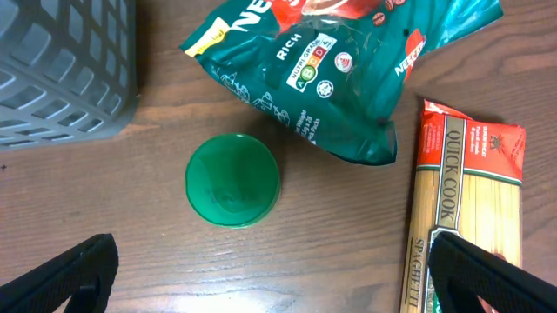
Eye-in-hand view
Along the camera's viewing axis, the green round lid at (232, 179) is 19.2 cm out.
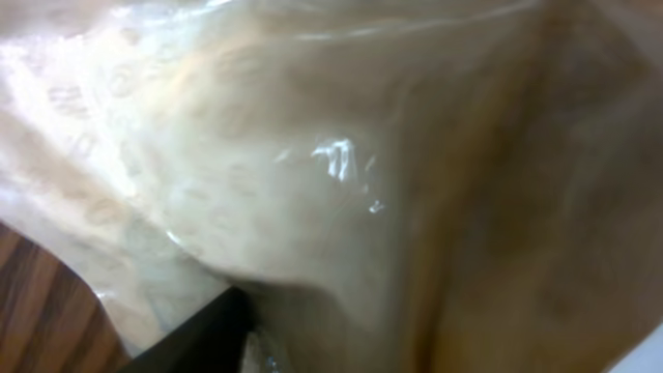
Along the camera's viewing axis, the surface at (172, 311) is 8.7 cm out.
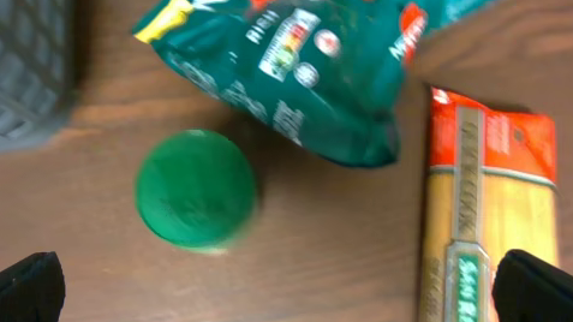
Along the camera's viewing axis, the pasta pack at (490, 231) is 26.0 cm out.
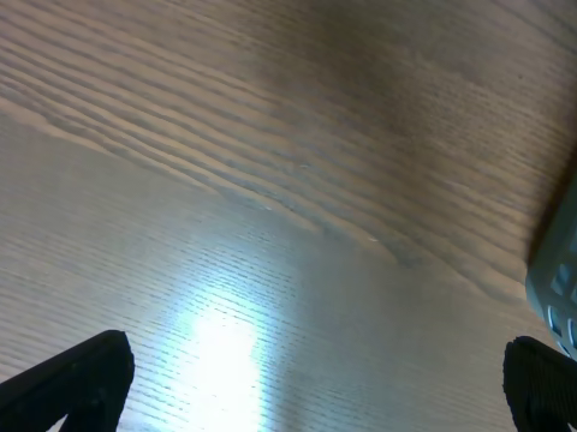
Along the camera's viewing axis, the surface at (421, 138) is 27.8 cm out.
